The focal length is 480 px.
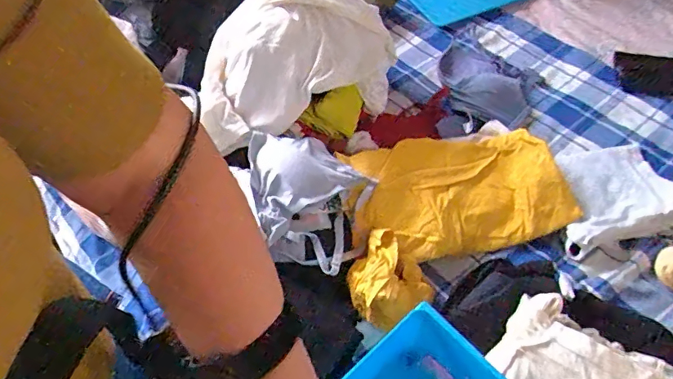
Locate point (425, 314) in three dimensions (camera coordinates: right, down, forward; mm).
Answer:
(91, 129, 491)

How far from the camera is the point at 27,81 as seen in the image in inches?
9.97

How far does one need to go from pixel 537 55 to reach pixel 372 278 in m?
0.67

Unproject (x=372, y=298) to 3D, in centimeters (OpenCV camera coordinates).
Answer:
(4.4, 13.5, 59.1)

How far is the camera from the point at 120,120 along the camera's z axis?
0.901 ft

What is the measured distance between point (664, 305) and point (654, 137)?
361 mm

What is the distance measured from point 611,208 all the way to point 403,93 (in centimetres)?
40.8

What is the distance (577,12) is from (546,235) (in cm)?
61.9

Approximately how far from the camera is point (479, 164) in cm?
75.0

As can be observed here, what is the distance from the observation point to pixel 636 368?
520 mm

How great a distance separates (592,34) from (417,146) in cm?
55.3

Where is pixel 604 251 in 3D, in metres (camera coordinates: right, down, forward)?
(0.390, 0.091, 0.694)

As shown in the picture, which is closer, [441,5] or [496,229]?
[496,229]

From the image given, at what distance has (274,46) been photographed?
27.37 inches

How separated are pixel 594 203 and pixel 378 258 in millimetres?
342

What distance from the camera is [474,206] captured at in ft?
2.38

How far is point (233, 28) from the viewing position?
2.508 ft

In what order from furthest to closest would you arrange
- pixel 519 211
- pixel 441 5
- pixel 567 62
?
pixel 441 5
pixel 567 62
pixel 519 211

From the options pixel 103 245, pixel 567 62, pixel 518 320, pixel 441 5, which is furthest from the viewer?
pixel 441 5

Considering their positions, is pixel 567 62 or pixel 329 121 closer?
pixel 329 121

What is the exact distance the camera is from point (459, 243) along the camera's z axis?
694mm

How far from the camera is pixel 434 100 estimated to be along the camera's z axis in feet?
2.95

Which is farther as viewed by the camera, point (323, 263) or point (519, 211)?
point (519, 211)
